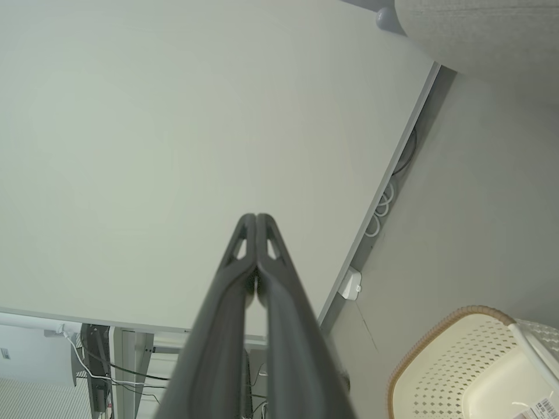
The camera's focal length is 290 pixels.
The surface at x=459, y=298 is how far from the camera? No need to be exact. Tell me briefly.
23 inches.
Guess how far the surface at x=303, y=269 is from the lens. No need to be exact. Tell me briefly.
34 inches.
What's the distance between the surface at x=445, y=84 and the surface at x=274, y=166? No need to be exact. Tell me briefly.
About 18 inches.
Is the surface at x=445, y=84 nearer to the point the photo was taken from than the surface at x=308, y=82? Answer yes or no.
No
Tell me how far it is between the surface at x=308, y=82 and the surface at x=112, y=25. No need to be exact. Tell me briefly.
Close to 16 inches.
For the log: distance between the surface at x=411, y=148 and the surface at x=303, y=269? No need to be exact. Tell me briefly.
Straight line: 18 inches.
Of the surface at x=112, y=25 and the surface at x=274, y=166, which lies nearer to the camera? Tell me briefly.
the surface at x=112, y=25
